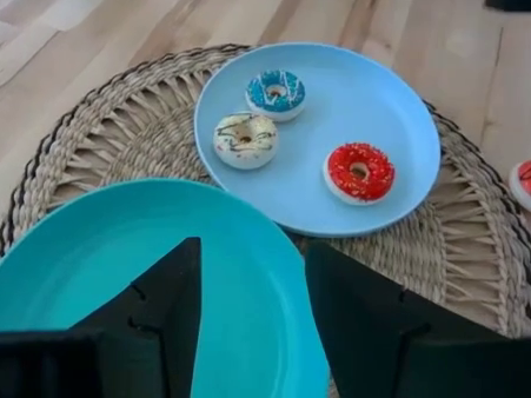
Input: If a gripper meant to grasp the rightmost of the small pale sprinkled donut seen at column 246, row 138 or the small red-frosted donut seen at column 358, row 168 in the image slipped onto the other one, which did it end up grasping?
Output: the small pale sprinkled donut
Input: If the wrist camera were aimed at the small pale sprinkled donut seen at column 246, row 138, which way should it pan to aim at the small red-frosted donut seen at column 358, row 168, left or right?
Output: right
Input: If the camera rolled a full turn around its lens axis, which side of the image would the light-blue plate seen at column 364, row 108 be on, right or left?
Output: right
